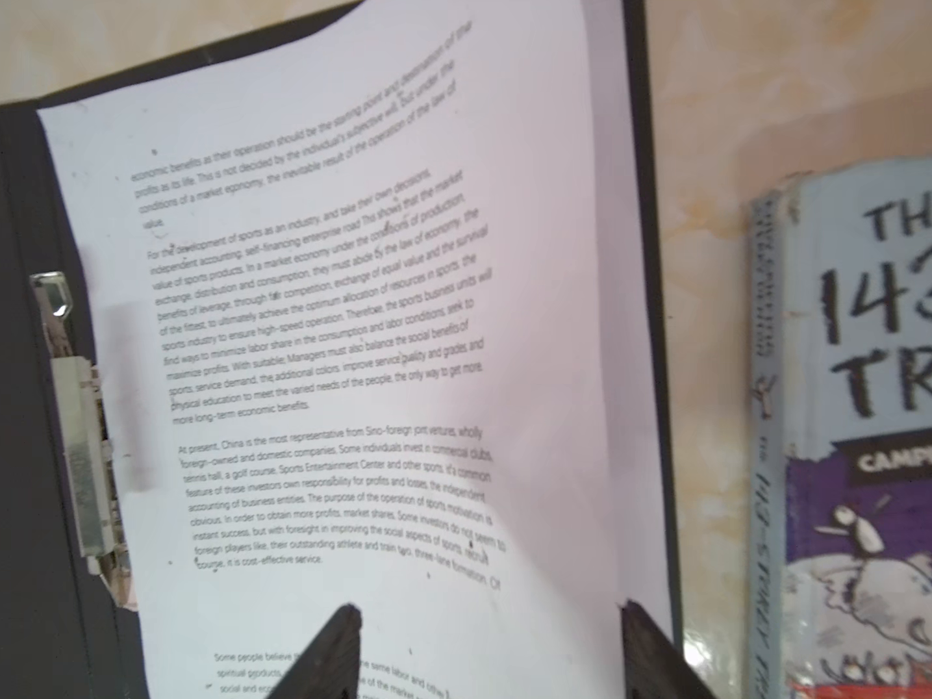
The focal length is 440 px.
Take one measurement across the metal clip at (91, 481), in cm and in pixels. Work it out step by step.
True span ~ 13.1 cm
Endpoints: (54, 272), (113, 600)
Span in the image = sqrt((113 - 54)**2 + (600 - 272)**2) = 333 px
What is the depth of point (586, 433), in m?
0.14
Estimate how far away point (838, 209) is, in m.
0.11
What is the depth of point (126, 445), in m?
0.18
